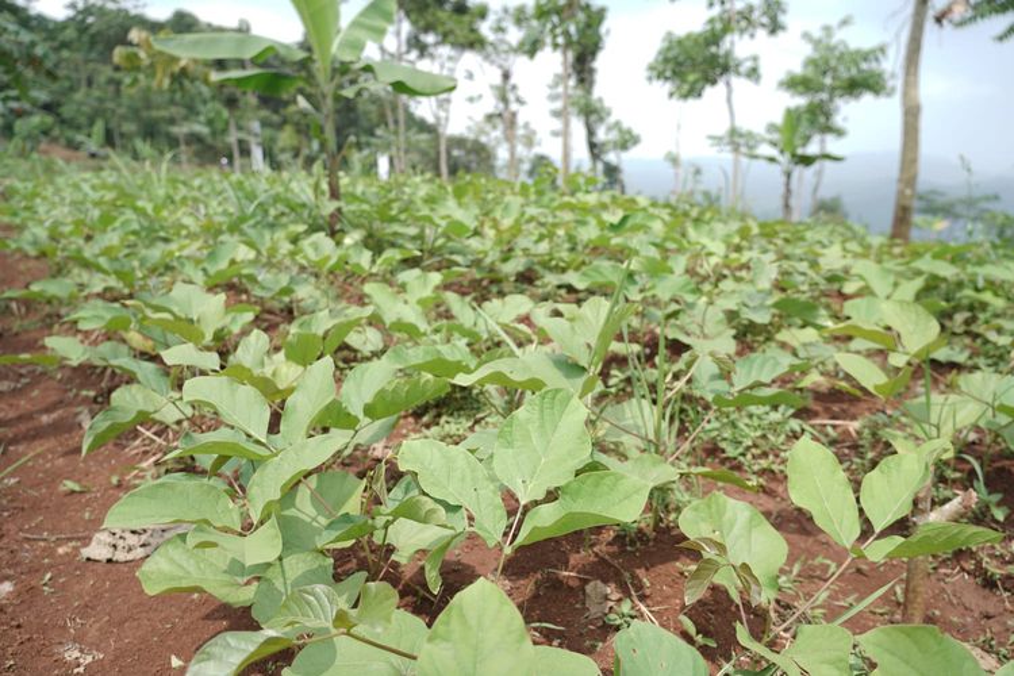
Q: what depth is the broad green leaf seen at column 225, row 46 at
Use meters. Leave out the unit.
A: 4.0
